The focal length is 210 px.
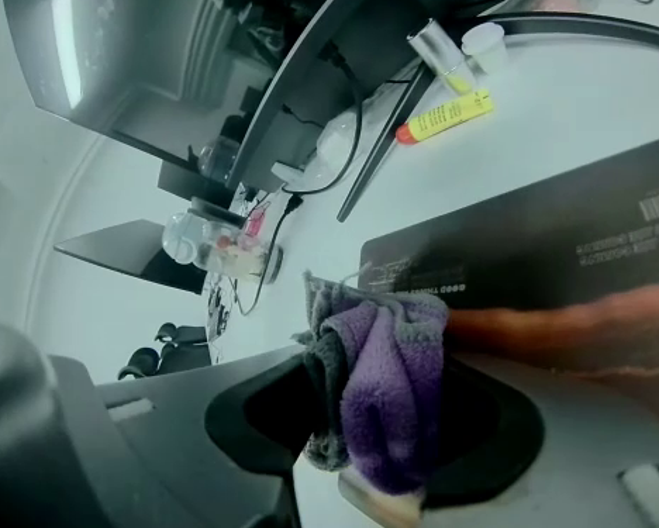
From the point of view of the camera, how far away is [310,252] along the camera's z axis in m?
0.274

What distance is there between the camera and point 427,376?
7.4cm

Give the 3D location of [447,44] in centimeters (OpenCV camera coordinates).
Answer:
(7.3, -14.9, 8.5)

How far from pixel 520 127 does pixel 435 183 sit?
0.066 meters

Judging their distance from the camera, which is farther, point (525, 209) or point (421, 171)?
point (421, 171)

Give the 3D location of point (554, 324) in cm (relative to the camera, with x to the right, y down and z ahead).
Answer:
(8.6, 2.8, 5.5)

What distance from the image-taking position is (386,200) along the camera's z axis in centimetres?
16.9

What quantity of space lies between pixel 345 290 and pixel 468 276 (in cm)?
6.4

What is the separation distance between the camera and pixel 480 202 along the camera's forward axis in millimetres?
94

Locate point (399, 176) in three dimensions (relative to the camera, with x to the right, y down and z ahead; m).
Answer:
(0.057, -0.073, 0.162)

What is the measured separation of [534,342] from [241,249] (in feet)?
1.170

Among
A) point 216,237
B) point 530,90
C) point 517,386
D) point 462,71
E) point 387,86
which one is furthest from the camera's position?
point 216,237

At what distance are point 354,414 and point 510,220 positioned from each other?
0.110 metres

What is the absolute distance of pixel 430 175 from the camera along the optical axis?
133mm

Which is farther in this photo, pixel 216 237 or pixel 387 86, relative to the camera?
pixel 216 237

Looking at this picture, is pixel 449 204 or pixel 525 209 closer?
pixel 525 209

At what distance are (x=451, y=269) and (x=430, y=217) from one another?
0.041 m

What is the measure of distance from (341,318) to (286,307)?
217 millimetres

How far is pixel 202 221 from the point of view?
1.038 feet

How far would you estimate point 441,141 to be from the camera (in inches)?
5.06

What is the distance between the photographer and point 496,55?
3.04 inches

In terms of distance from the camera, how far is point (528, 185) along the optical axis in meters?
0.072

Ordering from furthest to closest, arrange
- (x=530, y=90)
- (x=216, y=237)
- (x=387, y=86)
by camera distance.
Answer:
(x=216, y=237), (x=387, y=86), (x=530, y=90)
